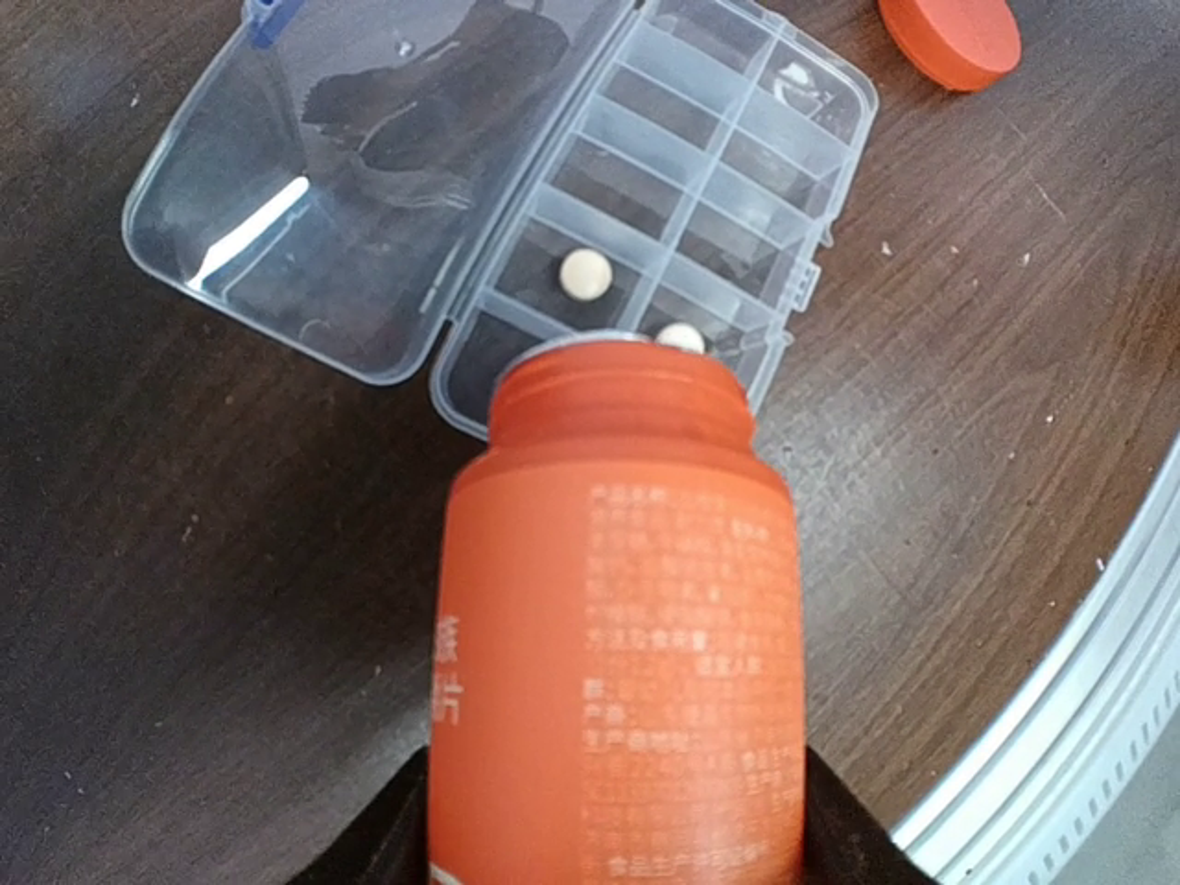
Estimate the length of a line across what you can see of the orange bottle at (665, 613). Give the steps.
Actual size ≈ 4.6 cm
Endpoints: (439, 613), (799, 613)
Apparent size = 799 − 439 = 360 px
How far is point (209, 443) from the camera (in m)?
0.123
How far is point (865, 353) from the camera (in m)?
0.156
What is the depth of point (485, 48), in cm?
13.0
